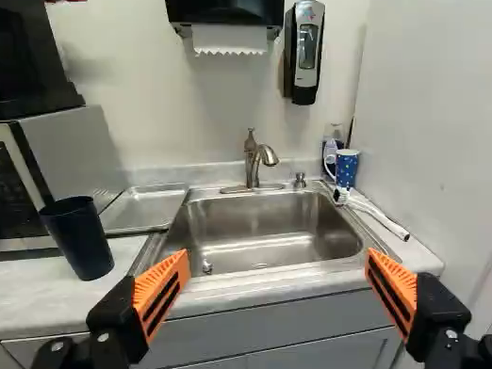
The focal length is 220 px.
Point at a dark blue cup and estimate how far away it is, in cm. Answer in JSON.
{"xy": [76, 242], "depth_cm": 40.6}
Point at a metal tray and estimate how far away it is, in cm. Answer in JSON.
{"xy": [142, 211], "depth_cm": 69.4}
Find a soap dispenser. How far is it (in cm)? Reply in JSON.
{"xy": [304, 52], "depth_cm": 67.1}
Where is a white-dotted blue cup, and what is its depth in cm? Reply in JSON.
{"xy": [346, 168], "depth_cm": 79.0}
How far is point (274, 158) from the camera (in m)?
0.622
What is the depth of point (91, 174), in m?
0.618
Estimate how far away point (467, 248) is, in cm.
43.1
